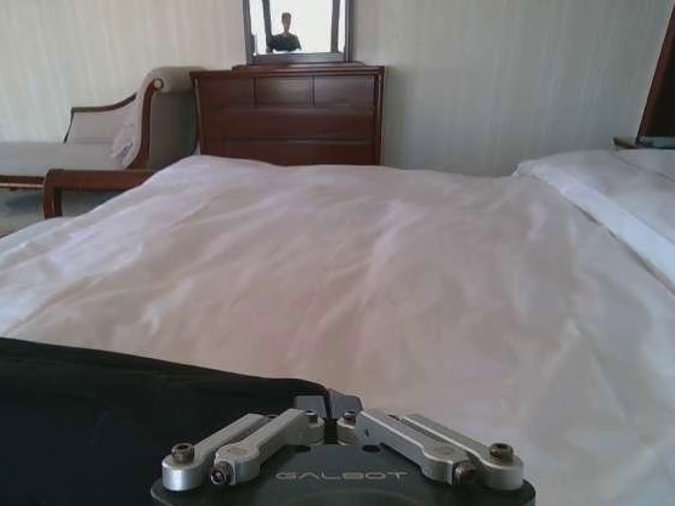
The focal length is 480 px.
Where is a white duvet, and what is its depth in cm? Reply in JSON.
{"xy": [468, 302], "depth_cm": 60.3}
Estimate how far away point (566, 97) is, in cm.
286.7
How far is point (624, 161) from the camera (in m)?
1.16
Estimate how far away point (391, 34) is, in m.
2.92
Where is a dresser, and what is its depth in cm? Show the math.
Pixel: (284, 114)
Edges: (198, 114), (381, 114)
Span in pixels = 381 - 198 = 183 px
Physical span ≈ 109.4 cm
Distance from the camera = focal length · physical span / span in pixels = 480 · 109.4 / 183 = 287.0 cm
